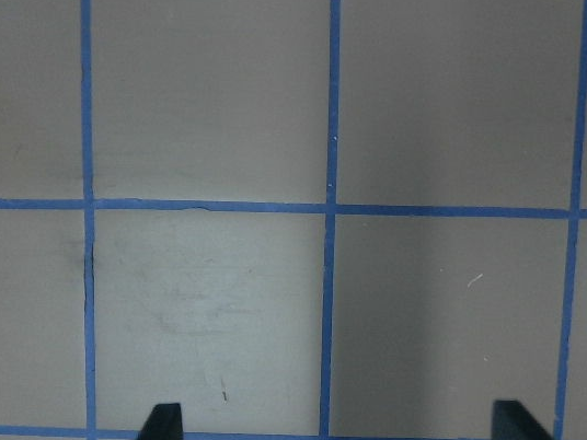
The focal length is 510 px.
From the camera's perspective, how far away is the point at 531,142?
0.497 m

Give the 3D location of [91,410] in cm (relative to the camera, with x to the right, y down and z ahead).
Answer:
(-20.9, 19.8, 52.1)

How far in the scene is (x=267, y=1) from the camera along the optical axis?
491mm

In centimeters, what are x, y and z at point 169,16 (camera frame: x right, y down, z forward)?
(-12.0, -19.6, 49.3)

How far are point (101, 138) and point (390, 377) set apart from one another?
14.81 inches

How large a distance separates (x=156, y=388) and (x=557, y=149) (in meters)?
0.469

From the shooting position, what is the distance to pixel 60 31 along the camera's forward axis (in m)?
0.495

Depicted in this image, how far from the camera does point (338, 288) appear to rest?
50.9 cm

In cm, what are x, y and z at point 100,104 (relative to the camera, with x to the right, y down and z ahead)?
(-19.0, -11.3, 50.0)

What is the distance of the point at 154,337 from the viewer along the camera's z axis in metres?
0.515

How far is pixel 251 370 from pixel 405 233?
0.687 feet

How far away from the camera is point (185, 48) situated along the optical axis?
1.624 feet

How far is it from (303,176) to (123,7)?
0.239 m

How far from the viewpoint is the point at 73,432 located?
0.522 metres

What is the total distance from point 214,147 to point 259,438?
0.302m

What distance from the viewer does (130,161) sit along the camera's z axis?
1.650 ft

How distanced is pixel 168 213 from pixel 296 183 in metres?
0.131

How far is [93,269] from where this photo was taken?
1.677ft
